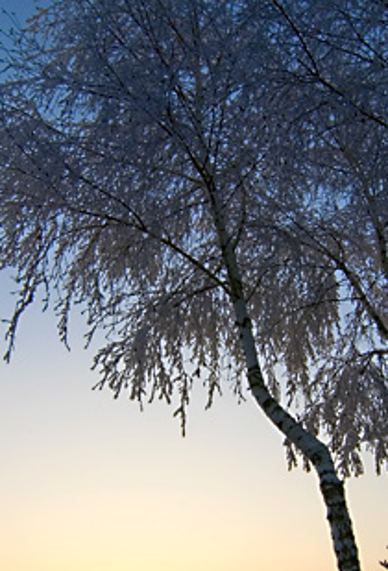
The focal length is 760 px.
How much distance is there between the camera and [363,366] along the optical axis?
30.0ft

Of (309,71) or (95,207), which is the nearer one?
(309,71)

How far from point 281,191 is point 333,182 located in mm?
560

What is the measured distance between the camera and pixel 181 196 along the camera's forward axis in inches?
310

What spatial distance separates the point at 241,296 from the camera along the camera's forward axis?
7.57m

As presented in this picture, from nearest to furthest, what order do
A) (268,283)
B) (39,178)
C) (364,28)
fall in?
(364,28)
(39,178)
(268,283)

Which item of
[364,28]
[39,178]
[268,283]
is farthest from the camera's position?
[268,283]

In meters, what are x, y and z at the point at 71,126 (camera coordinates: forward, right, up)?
(7.70, -1.21, 1.55)

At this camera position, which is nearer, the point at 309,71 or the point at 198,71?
the point at 309,71

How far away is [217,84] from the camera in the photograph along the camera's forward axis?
290 inches

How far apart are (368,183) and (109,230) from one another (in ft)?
9.02

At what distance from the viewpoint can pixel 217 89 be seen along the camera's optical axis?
7.36m

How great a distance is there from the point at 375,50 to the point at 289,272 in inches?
126

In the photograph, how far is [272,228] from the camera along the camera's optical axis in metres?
7.94

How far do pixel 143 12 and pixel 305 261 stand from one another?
318cm

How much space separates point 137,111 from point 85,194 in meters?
0.96

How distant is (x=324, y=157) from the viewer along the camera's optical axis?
750cm

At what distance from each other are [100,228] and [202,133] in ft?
4.57

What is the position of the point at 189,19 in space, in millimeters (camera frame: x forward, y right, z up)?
(7613, -40, 2551)

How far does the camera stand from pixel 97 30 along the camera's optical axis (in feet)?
24.7

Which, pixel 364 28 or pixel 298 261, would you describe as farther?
pixel 298 261

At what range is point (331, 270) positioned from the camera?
29.2 feet

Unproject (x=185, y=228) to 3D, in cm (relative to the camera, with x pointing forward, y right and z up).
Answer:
(835, -9, 61)
